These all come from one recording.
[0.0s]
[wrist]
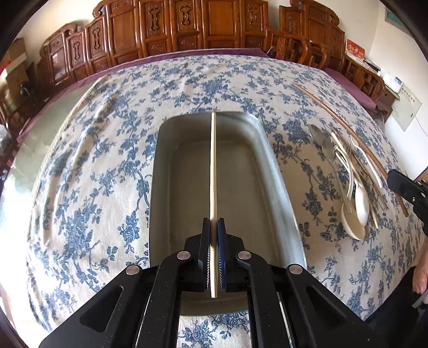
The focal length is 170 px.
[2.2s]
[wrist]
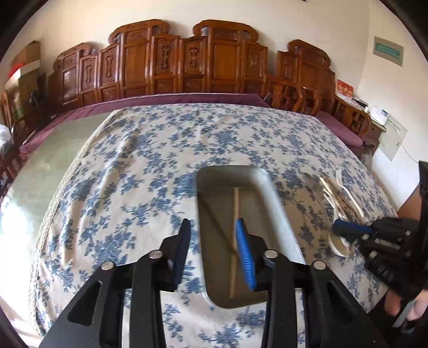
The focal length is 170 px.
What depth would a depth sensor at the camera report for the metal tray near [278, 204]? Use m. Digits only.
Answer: 0.226
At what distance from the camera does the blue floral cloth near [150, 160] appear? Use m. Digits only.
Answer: 0.350
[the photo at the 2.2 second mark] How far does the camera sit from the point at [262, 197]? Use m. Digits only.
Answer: 0.287
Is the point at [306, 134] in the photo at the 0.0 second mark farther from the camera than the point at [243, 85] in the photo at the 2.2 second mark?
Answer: No.
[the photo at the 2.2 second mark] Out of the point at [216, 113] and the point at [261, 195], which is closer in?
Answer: point at [261, 195]
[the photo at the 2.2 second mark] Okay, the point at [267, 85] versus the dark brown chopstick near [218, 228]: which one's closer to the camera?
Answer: dark brown chopstick near [218, 228]
